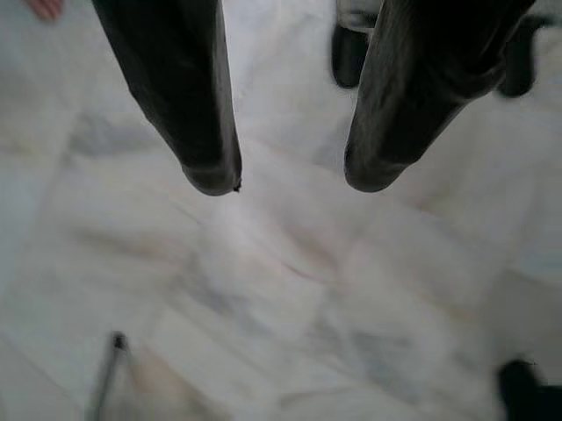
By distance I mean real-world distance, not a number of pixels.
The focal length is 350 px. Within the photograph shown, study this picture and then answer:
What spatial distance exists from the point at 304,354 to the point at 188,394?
0.276 meters

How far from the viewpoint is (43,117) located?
2.412 feet

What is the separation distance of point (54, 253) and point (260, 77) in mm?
591

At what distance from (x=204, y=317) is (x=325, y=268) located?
263mm

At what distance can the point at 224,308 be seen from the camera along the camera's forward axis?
68.6cm

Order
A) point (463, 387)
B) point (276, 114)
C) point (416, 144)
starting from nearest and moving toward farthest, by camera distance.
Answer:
point (416, 144), point (276, 114), point (463, 387)

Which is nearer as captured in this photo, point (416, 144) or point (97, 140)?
point (416, 144)

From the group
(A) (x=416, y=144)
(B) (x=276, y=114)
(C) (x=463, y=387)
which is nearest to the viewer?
(A) (x=416, y=144)

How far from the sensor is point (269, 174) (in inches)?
24.86

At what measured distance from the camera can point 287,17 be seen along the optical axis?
58.8 centimetres

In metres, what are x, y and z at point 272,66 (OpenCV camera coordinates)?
(-0.014, -0.265, 0.602)

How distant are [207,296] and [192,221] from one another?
0.494ft

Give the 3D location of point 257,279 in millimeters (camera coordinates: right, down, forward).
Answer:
(-44, 115, 664)

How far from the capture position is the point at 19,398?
0.804 meters

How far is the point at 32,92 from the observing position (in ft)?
2.381

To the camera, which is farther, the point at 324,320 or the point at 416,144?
the point at 324,320

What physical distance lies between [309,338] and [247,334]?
123 mm

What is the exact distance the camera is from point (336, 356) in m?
0.689

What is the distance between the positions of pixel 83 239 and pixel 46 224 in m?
0.097

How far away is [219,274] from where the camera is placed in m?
0.674

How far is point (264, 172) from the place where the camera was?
24.87 inches

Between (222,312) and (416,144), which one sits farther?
(222,312)

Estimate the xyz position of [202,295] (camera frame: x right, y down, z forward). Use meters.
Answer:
(-0.155, 0.151, 0.689)
